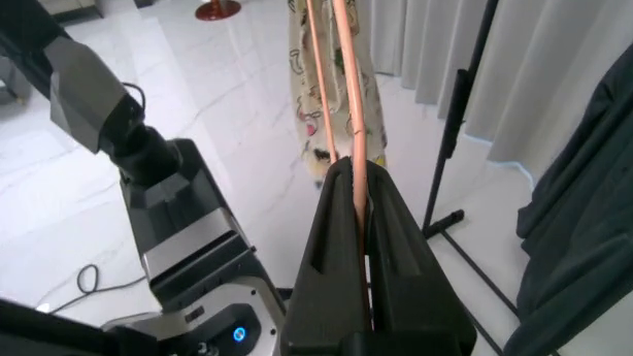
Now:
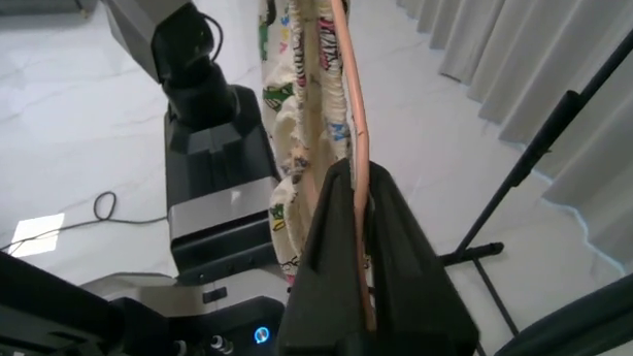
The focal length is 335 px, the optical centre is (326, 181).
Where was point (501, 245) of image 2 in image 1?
[461, 211]
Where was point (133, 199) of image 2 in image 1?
[114, 265]
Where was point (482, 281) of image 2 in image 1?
[454, 249]
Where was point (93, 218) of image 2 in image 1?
[79, 294]
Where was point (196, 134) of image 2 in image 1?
[150, 190]
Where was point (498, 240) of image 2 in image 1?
[458, 208]
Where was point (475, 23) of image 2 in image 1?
[389, 21]
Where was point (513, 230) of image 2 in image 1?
[470, 196]
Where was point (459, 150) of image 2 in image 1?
[405, 137]
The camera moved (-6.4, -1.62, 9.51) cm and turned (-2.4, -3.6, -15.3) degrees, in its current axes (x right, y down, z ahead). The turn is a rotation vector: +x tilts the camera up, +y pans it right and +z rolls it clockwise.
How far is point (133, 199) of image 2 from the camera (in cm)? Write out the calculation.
Match in image 1: (114, 265)
Lens distortion: small
Corrected for the turn = (114, 265) rotated by (2.4, 3.6, 15.3) degrees = (131, 194)
Shift in y = 194 - 199 = -5 px, too small to triangulate
Depth ~ 129.5 cm
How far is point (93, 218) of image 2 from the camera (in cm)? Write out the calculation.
Match in image 1: (79, 294)
Lens distortion: small
Corrected for the turn = (79, 294) rotated by (2.4, 3.6, 15.3) degrees = (94, 212)
Shift in y = 212 - 218 = -6 px, too small to triangulate
Depth ~ 124.8 cm
